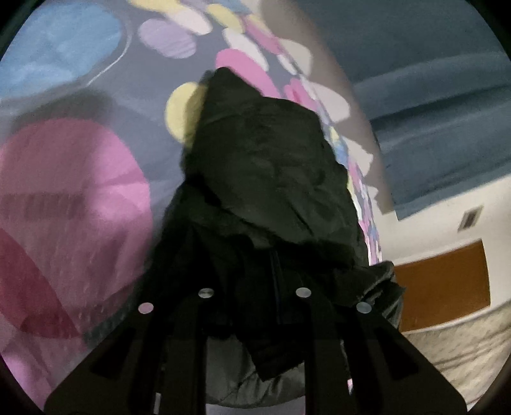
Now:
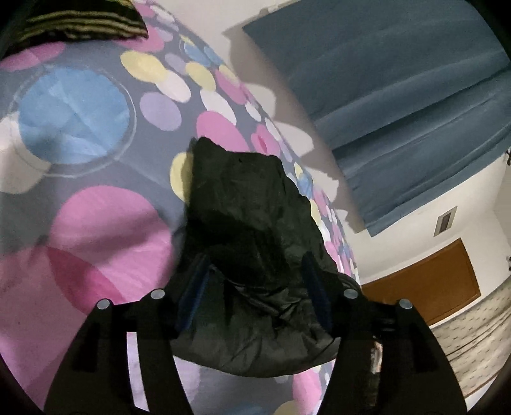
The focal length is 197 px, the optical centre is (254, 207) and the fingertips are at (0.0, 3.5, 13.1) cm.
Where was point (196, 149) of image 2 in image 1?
[213, 79]
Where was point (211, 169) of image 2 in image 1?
[234, 103]
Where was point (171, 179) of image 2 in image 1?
[168, 114]
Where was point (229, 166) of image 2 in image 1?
[260, 105]
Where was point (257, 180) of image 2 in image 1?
[296, 130]
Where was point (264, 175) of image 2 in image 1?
[305, 128]
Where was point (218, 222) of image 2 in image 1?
[233, 176]
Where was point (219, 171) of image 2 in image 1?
[246, 106]
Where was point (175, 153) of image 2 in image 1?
[180, 82]
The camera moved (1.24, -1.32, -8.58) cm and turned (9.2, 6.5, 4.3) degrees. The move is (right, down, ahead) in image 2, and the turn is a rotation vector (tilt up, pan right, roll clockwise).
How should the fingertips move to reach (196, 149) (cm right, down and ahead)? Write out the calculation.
Match in image 1: (213, 79)
Lens distortion: too large to triangulate
Depth ≈ 25.5 cm
Right of the camera ≈ -8.0 cm
Down from the camera ≈ -8.0 cm
Offset = (right, down, depth) - fingertips = (-8.0, -8.0, 25.5) - (0.0, 3.5, 13.1) = (-8.0, -11.5, 12.4) cm
If I closed now, would that point be between the fingertips? no
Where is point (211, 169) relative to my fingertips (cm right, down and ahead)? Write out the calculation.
Match in image 1: (234, 103)
Lens distortion: too large to triangulate
Depth ≈ 25.1 cm
Right of the camera ≈ -5.7 cm
Down from the camera ≈ -5.0 cm
Offset = (right, down, depth) - fingertips = (-5.7, -5.0, 25.1) - (0.0, 3.5, 13.1) = (-5.7, -8.5, 12.0) cm
If I closed now, would that point be between the fingertips? no
